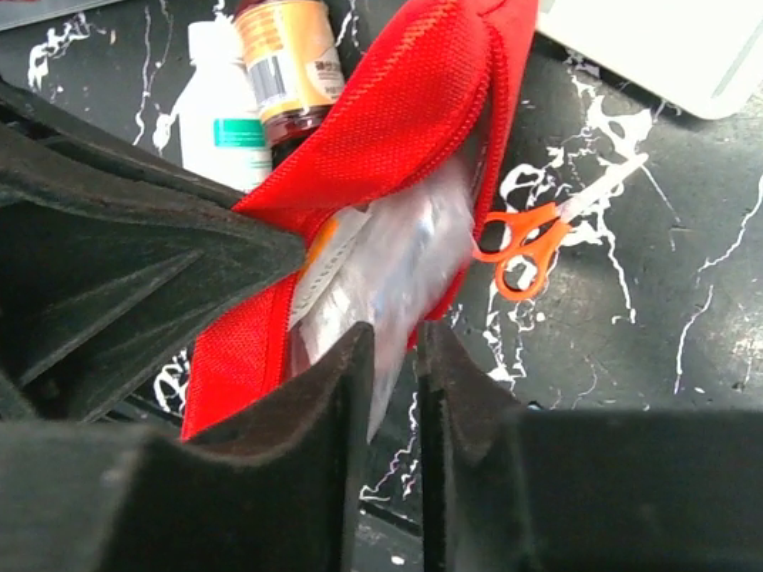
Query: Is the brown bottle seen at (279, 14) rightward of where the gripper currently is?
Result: No
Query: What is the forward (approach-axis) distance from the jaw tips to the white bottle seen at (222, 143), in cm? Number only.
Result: 13.8
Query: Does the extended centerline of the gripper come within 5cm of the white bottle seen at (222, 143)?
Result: No
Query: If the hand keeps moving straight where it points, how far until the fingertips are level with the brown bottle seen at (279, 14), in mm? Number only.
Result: 163
